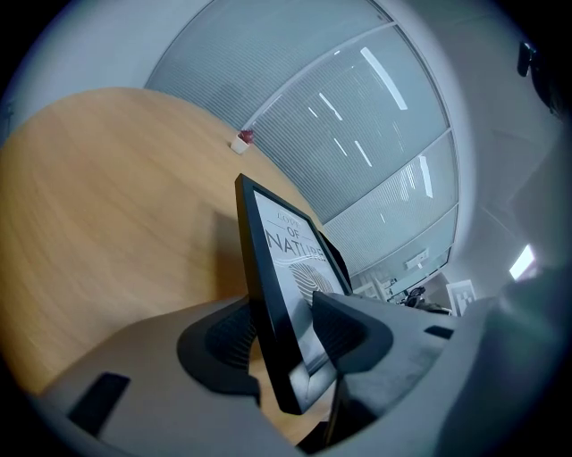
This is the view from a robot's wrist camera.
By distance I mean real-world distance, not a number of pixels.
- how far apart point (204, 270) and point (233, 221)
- About 10.1 cm.
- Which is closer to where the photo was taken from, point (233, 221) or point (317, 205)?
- Point (233, 221).
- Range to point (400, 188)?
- About 107.4 cm.
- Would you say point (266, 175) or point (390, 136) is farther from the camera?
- Point (390, 136).
